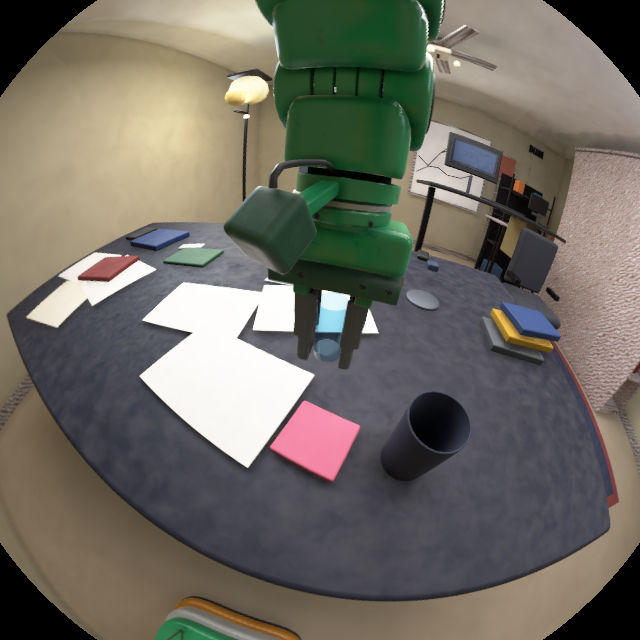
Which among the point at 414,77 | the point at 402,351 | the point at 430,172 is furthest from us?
the point at 430,172

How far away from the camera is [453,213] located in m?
3.222

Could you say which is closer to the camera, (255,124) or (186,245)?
(186,245)

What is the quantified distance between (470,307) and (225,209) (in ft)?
11.632

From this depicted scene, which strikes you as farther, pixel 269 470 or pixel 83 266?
pixel 83 266

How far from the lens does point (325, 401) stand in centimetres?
37.7

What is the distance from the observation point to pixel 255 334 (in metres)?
0.494

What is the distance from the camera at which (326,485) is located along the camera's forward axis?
0.262 metres

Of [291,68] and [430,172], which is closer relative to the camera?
[291,68]

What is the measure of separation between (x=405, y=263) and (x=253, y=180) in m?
4.436

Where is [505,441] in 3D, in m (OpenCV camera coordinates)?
(0.349, 0.228, 0.302)

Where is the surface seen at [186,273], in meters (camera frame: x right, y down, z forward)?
(-0.454, -0.158, 0.700)

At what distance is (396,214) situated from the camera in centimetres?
353.2

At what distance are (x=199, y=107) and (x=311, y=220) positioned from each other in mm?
3374

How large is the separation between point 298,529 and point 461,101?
4529 mm

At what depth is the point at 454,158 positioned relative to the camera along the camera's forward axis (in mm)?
1557

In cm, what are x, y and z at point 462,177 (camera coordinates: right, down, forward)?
(225.2, -225.2, 275.7)

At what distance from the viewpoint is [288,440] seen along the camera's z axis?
0.983ft

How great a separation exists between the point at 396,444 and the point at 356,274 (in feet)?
0.707

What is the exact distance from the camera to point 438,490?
250 mm

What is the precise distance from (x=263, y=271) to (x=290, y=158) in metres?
0.654

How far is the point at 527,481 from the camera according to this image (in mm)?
227

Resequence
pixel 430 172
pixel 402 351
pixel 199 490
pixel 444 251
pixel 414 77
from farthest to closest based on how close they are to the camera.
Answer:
pixel 444 251
pixel 430 172
pixel 402 351
pixel 199 490
pixel 414 77
